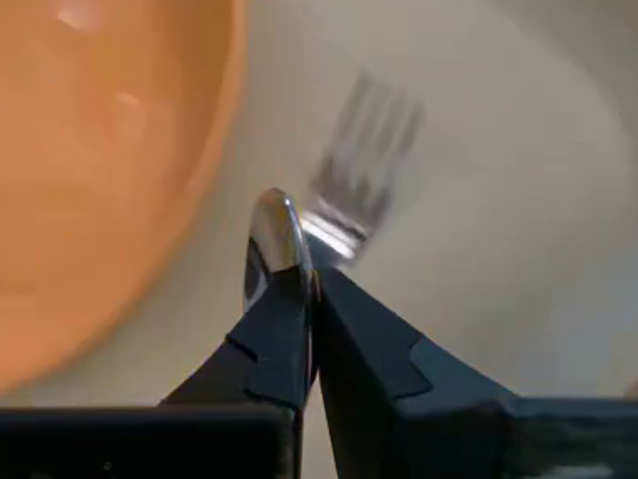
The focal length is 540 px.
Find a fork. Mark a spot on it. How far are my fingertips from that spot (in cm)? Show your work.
Where the fingertips would meet: pixel (310, 293), depth: about 10.9 cm
Fork: pixel (364, 174), depth: about 18.6 cm
Ahead = object depth - fingertip depth = 18.6 - 10.9 = 7.7 cm
Right of the fingertips: about 2.6 cm
Down from the fingertips: about -2.8 cm
Distance = sqrt(ahead^2 + right^2 + down^2) = sqrt(7.7^2 + 2.6^2 + (-2.8)^2) = 8.6 cm
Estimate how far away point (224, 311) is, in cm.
19.6
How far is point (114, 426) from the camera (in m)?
0.034
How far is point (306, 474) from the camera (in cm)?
17.6
